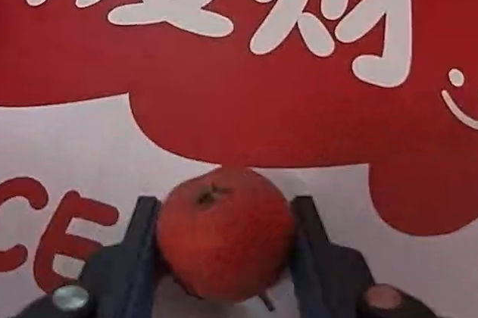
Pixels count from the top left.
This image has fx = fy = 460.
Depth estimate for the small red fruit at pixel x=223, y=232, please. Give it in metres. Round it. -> 0.09 metres
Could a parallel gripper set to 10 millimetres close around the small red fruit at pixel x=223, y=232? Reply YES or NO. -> NO
